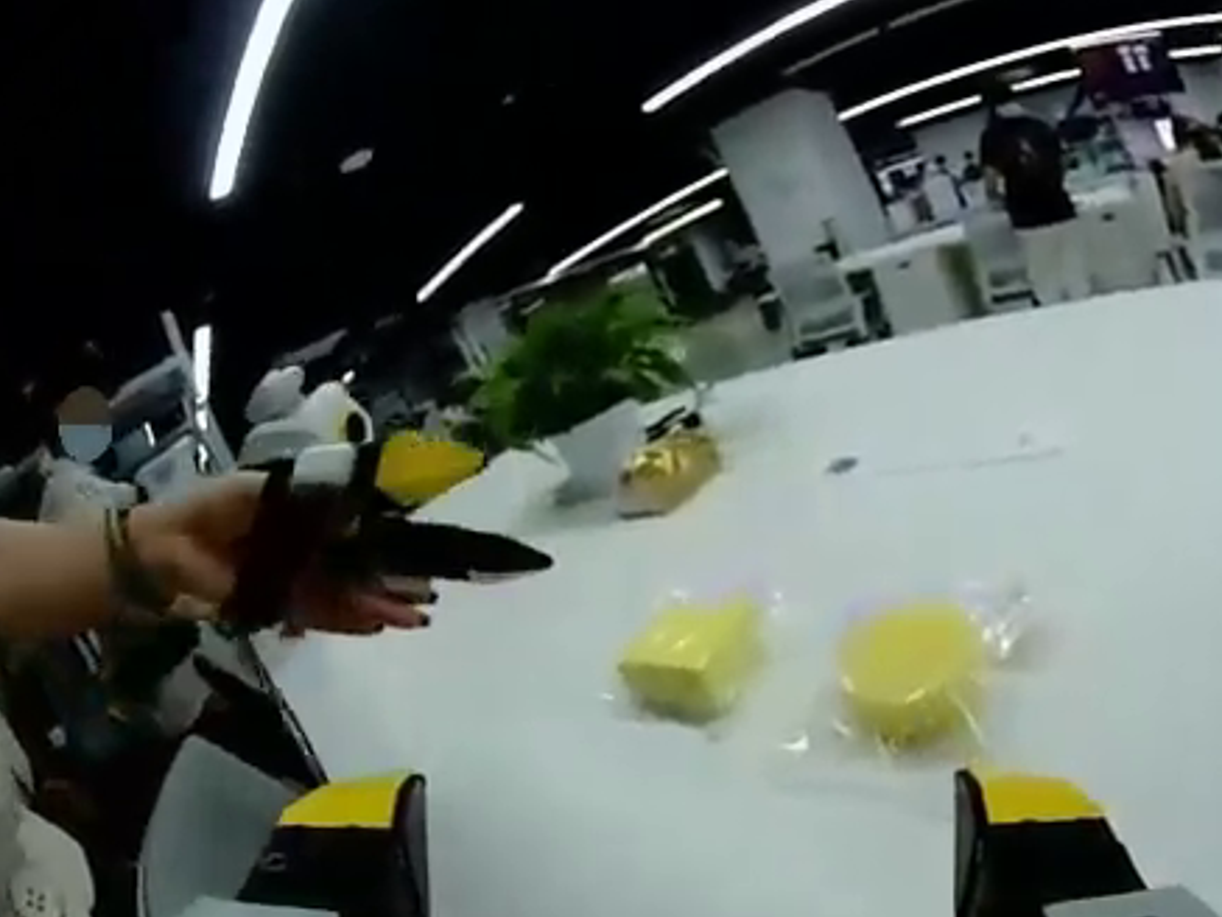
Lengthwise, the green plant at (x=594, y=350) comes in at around 36.7cm.
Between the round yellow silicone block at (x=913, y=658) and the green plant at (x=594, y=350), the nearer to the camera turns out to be the round yellow silicone block.
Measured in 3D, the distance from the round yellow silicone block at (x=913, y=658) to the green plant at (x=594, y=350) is 73.5cm.
